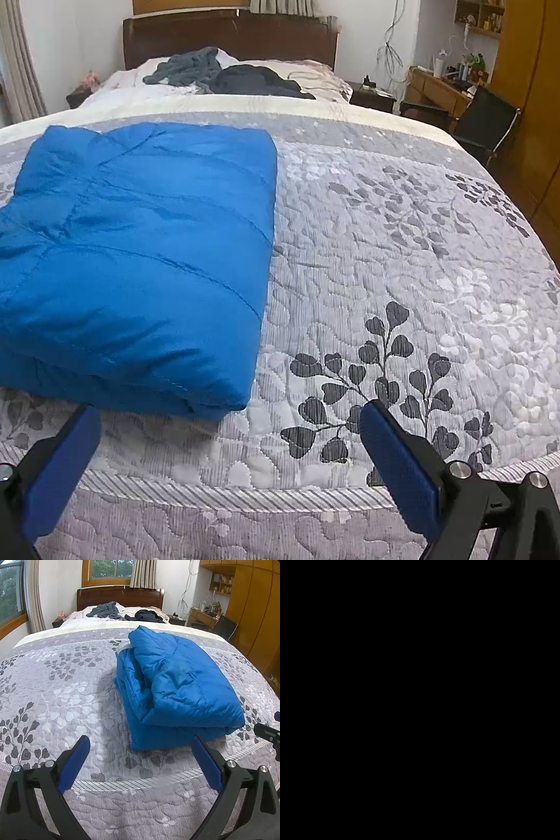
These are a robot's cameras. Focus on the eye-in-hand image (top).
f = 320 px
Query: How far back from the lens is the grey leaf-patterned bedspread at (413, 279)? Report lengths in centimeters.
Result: 31.7 centimeters
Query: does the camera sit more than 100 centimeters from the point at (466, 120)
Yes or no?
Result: yes
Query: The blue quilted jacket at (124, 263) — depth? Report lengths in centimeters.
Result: 16.1 centimeters
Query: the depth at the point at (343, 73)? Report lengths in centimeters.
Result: 235.9 centimeters
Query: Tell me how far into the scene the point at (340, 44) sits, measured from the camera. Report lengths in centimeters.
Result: 219.1 centimeters
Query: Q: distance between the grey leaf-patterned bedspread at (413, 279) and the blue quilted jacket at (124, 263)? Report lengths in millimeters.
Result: 273 millimeters
